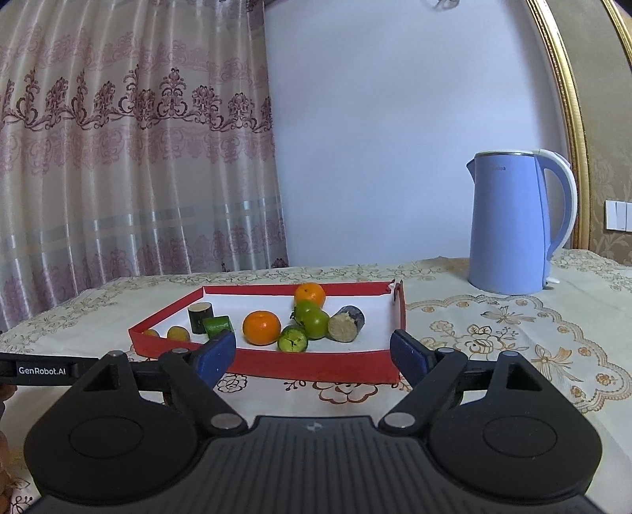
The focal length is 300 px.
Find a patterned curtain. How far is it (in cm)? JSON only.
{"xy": [130, 158], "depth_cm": 80.9}
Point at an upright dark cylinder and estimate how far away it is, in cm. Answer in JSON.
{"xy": [200, 318], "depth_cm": 36.1}
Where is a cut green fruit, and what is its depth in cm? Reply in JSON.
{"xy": [293, 339], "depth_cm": 30.1}
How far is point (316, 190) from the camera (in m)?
1.265
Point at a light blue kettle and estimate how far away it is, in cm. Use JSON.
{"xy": [514, 225], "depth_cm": 37.7}
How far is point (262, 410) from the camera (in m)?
0.224
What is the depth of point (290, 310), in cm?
43.0
